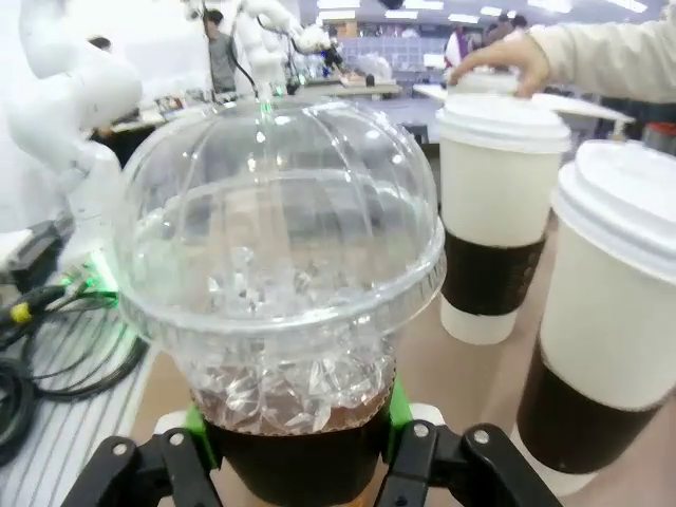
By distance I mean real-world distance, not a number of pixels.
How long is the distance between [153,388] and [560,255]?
272mm

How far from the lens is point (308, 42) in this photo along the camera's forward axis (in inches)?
79.31

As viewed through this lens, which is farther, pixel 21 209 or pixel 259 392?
pixel 21 209

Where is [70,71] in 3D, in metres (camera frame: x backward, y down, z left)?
(-0.448, -0.307, 0.430)

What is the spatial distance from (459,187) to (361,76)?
7.693 ft

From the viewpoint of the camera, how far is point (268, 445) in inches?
3.55

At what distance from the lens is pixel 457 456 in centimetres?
8.9

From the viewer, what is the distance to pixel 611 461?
13.5 centimetres

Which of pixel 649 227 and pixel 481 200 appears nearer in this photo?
pixel 649 227

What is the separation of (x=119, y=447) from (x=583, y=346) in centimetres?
15.1

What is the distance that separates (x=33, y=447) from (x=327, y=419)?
493mm

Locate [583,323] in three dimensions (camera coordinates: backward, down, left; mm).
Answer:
(-114, 21, -86)

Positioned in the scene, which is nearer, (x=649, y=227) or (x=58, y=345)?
(x=649, y=227)

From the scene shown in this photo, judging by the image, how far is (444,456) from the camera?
0.291 feet

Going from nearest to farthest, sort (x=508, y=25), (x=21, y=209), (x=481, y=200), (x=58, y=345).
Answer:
1. (x=481, y=200)
2. (x=58, y=345)
3. (x=21, y=209)
4. (x=508, y=25)

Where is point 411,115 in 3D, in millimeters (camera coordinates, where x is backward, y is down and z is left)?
(-4306, -1767, -873)

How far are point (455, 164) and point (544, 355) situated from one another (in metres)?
0.12

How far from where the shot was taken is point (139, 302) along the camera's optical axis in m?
0.07

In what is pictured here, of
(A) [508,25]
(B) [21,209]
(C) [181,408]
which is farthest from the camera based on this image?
(A) [508,25]

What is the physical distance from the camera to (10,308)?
0.48 m

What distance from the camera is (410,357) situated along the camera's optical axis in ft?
0.89

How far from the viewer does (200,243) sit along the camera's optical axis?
76 millimetres

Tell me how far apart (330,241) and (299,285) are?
11 millimetres
